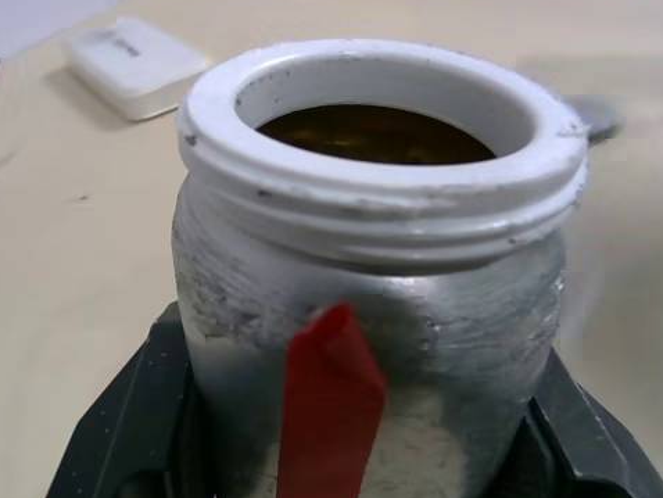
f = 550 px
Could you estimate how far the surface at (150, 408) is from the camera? Roughly 0.061 meters.
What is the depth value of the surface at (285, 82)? Roughly 0.066 meters.
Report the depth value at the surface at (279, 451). Roughly 0.060 meters.
